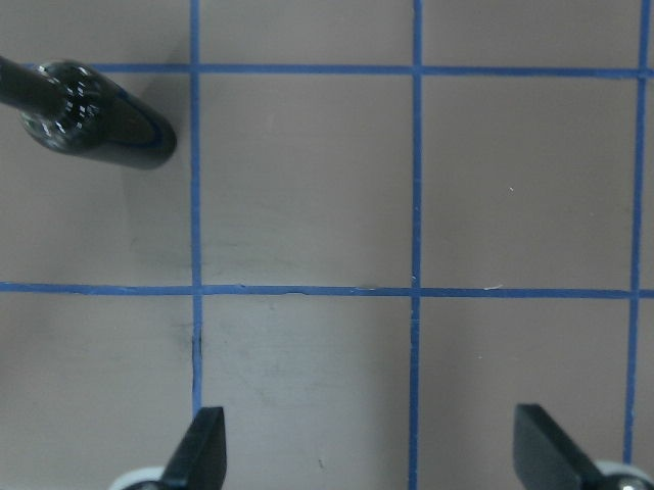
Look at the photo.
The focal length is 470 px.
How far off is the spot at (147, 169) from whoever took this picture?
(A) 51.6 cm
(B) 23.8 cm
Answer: (A)
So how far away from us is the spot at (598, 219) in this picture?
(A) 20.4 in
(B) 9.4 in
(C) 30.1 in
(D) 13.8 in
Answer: (A)
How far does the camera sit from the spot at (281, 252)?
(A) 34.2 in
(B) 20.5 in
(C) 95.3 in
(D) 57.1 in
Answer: (B)
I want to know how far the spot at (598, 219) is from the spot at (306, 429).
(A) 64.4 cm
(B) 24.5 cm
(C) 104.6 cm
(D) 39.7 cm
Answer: (D)
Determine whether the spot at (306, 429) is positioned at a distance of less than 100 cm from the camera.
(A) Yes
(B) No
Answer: (A)
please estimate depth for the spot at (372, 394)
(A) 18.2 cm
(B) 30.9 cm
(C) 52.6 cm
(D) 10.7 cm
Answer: (C)
